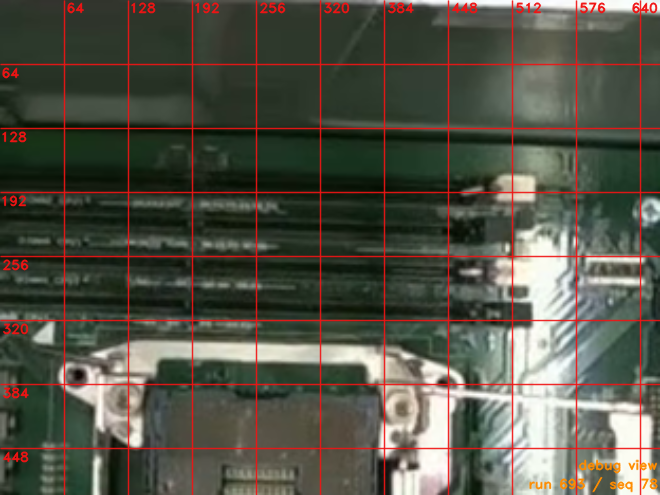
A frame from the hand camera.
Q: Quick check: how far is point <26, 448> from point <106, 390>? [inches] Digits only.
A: 1.0
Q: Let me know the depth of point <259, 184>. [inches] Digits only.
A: 10.0
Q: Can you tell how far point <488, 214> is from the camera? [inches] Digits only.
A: 9.7
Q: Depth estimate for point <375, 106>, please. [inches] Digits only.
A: 9.1
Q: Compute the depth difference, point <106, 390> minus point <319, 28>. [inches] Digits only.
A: 3.1
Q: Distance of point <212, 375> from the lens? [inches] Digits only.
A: 9.9
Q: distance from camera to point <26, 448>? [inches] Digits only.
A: 9.6
